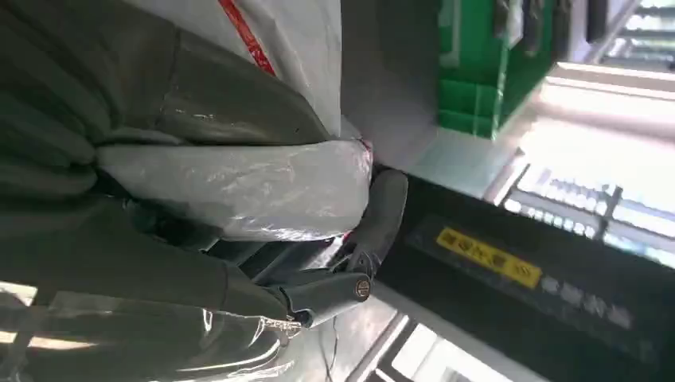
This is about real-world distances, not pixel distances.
I'm wondering how far the point at (521,245) is from the point at (651,223). Approximately 259.6cm.
I'm wondering how far the point at (358,104) is from the point at (647,217). Approximately 268.9cm.
I'm wondering how far the point at (368,48) is from the point at (439,132). Approximately 26.2cm.
Relative to the camera, is the point at (358,104) nearer than the point at (647,217)? Yes.
What's the depth to the point at (521,245)? Approximately 31.5cm.
Relative to the point at (439,132), how far back does the point at (651,223) sit? Approximately 160.1cm.
